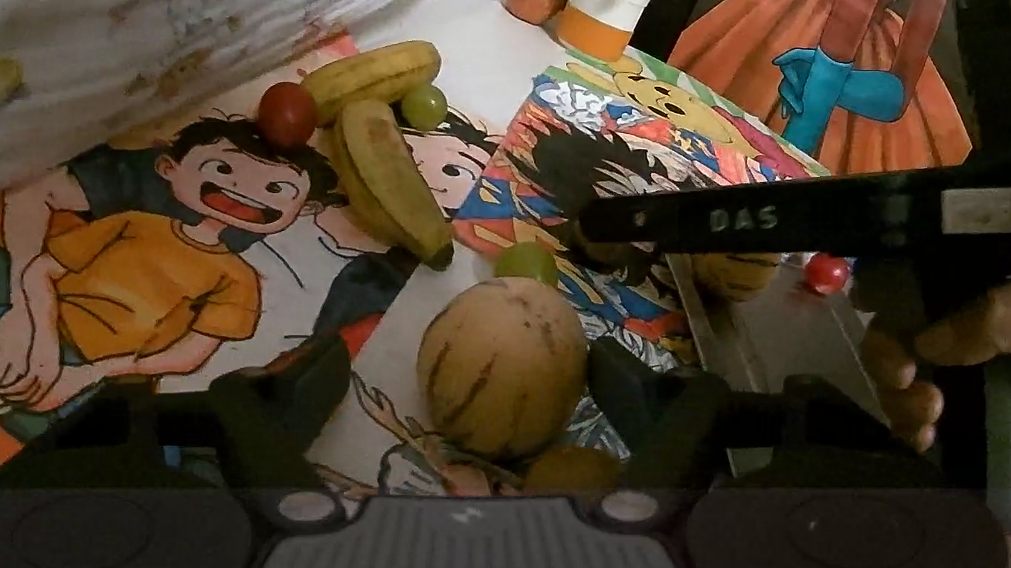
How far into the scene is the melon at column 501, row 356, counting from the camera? Somewhere near 13.8 cm.
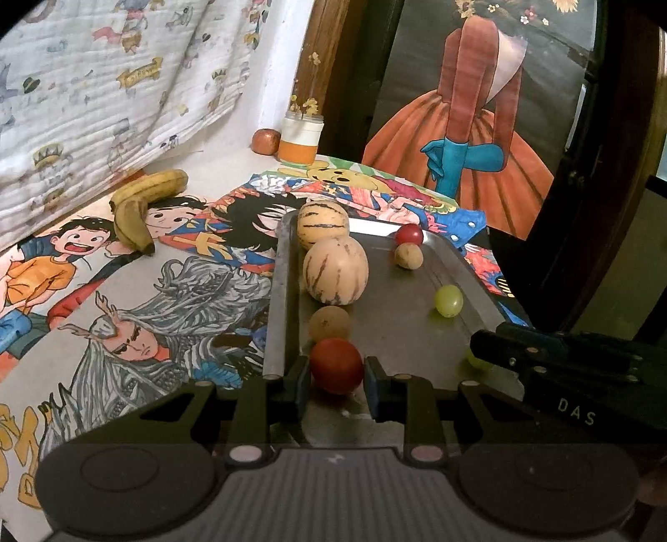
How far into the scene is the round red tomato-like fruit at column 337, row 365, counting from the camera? Somewhere near 14.9 cm.
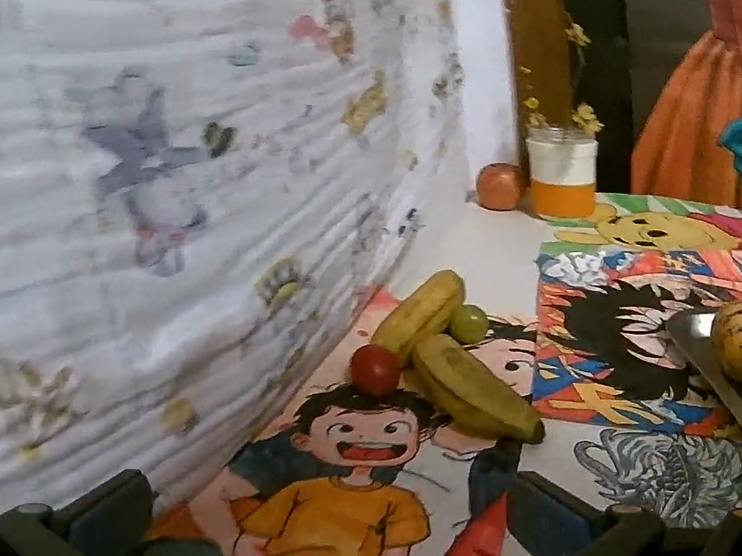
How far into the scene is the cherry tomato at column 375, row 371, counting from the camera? Somewhere near 31.4 cm.
